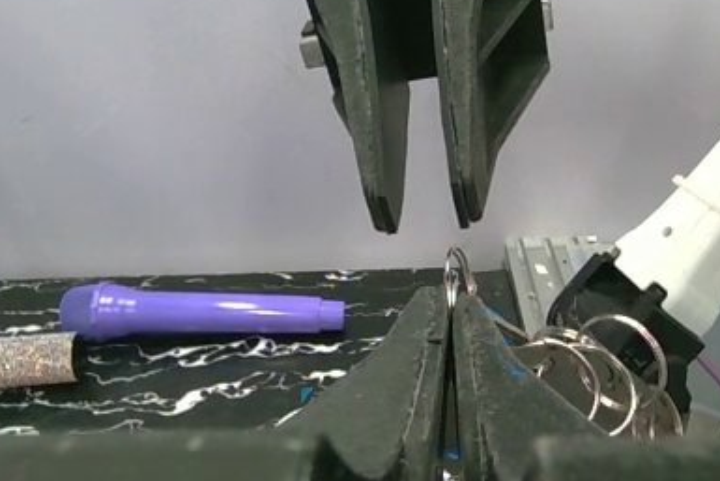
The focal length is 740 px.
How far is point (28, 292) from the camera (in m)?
0.681
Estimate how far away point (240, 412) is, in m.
0.553
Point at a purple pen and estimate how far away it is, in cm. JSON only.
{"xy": [101, 313], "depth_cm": 59.7}
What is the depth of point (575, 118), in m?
0.701
